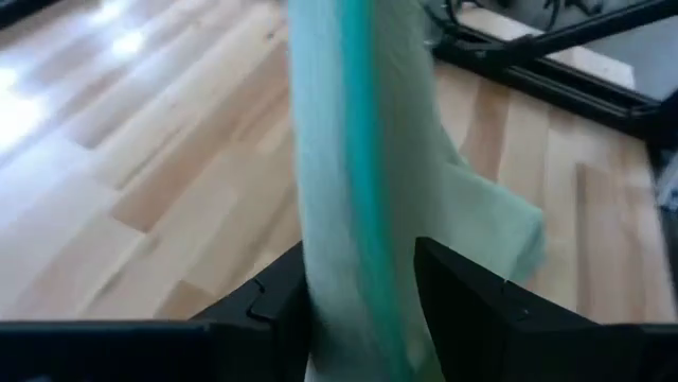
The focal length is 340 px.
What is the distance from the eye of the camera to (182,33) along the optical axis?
0.407 meters

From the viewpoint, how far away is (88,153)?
30.0 centimetres

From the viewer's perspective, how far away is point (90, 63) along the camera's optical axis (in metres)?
0.357

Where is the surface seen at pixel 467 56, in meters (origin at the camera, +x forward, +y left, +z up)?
(0.452, -0.167, 0.182)

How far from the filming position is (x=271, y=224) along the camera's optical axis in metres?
0.293

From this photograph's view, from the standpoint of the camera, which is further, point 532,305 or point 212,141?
point 212,141

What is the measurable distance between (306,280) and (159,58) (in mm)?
394

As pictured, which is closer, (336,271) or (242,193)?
(336,271)

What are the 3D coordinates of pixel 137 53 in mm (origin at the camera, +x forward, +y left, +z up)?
(376, 226, 156)

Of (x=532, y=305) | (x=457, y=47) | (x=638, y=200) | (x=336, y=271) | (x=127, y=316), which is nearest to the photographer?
(x=532, y=305)

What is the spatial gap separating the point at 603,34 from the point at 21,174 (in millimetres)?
585

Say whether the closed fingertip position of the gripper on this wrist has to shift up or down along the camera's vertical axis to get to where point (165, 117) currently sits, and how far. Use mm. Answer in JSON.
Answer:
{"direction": "up", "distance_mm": 95}

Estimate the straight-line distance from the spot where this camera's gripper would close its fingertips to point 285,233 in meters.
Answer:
0.190

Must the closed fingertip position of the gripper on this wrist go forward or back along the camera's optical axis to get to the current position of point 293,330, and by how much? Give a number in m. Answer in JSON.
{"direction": "back", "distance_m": 0.039}

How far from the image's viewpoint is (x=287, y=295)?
6.7 centimetres

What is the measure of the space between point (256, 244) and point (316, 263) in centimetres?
20.2

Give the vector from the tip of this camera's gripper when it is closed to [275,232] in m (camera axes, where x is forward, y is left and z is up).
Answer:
(0.179, 0.065, -0.013)

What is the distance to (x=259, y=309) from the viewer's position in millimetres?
61

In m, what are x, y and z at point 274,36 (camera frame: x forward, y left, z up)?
(0.433, 0.084, 0.200)

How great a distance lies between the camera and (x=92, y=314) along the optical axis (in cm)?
23.3

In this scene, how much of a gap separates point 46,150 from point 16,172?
2.8 cm

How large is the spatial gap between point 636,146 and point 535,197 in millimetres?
200

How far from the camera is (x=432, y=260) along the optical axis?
3.53 inches

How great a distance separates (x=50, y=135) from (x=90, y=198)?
0.083m

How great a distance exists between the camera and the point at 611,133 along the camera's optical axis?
44.4 cm

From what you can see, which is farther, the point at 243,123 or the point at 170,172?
the point at 243,123

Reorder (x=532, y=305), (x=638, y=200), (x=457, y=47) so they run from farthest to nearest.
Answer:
1. (x=457, y=47)
2. (x=638, y=200)
3. (x=532, y=305)
